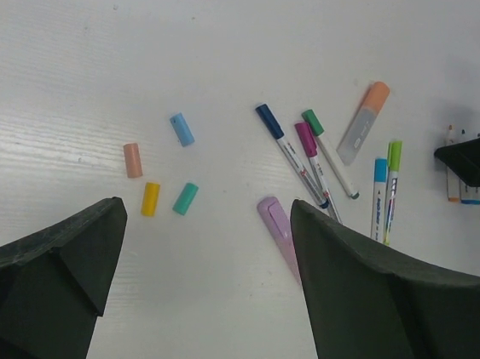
sideways offset the blue-capped pen at (x=379, y=198) vs gripper 8 inches right.
Relative to where the hand is now, is the orange-capped highlighter at (x=363, y=121) left or right? Right.
Of the lilac highlighter at (x=279, y=226) and the green-capped pen at (x=391, y=185), which is nearer to your fingertips? The lilac highlighter.
How much reach is still needed along the approach axis to get level with the blue-capped pen at (x=379, y=198)? 6 inches.
